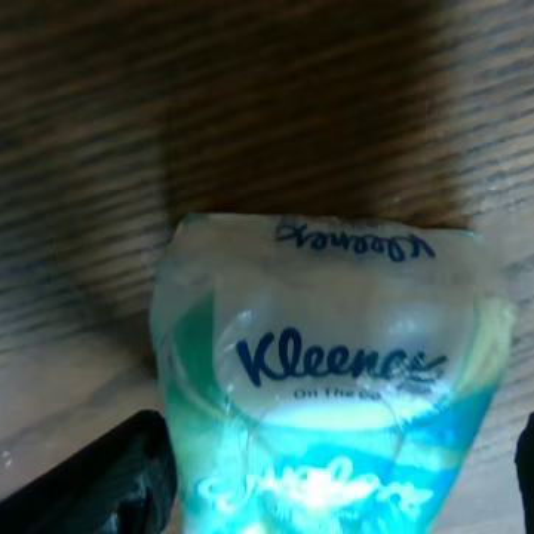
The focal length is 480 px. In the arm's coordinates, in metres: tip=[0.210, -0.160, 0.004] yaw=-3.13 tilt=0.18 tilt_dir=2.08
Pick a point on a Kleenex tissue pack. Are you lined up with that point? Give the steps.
Kleenex tissue pack: at (333, 321)
Spot straight below the gripper: (327, 438)
Gap right in the picture: about 0.000 m
Gap up in the picture: about 0.036 m
Picture right, in the arm's axes = (cos(yaw), sin(yaw)) = (cos(-3.13), sin(-3.13)) = (-1.000, -0.012)
Picture up, in the arm's axes = (-sin(yaw), cos(yaw)) = (0.012, -1.000)
Move = gap right * picture right + gap up * picture up = 0.000 * (-1.000, -0.012) + 0.036 * (0.012, -1.000) = (0.000, -0.036) m
Target = tip + move = (0.210, -0.160) + (0.000, -0.036) = (0.210, -0.196) m
Distance to move = sqrt(0.000^2 + (-0.036)^2) = 0.036 m
Lined up (within 0.02 m)? 0.036 >= 0.02, so no
